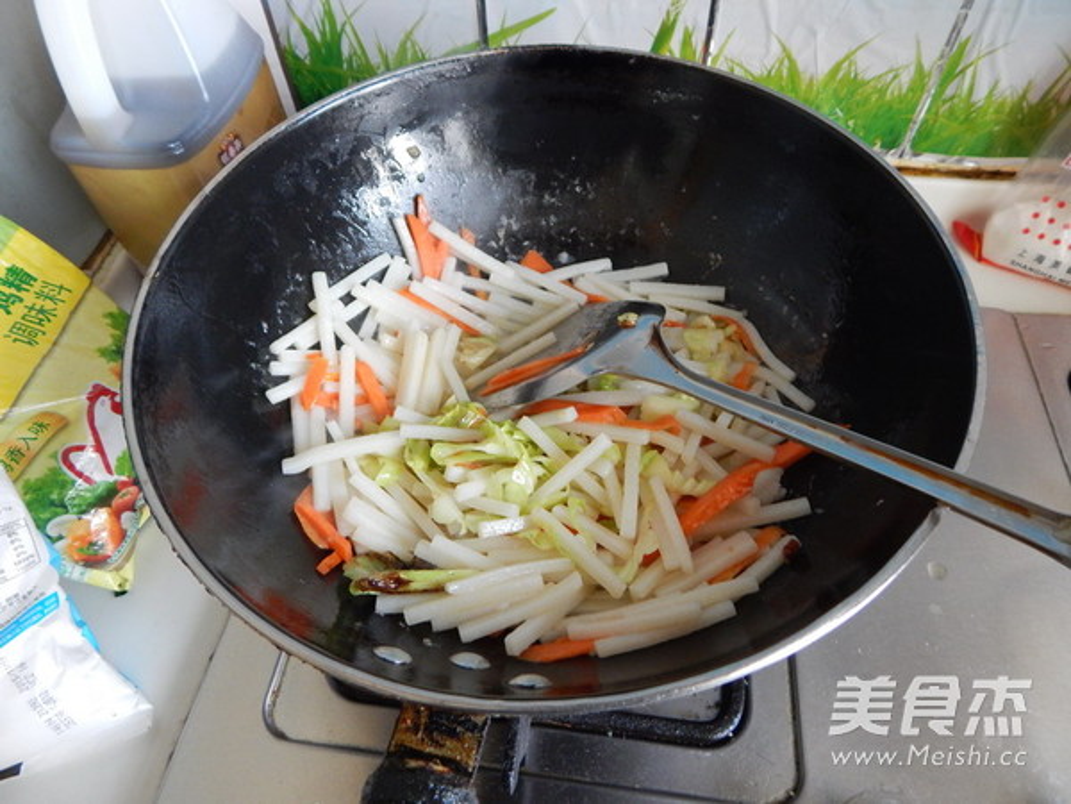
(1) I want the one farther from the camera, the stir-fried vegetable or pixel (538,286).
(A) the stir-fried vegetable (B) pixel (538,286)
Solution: (B) pixel (538,286)
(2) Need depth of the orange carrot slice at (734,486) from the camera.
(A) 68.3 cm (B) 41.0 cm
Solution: (B) 41.0 cm
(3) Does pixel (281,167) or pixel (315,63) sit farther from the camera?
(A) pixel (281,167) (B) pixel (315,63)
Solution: (B) pixel (315,63)
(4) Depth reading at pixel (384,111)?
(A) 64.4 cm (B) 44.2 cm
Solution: (B) 44.2 cm
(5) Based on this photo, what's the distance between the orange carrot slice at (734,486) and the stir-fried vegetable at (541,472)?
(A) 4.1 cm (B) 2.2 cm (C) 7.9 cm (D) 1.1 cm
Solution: (C) 7.9 cm
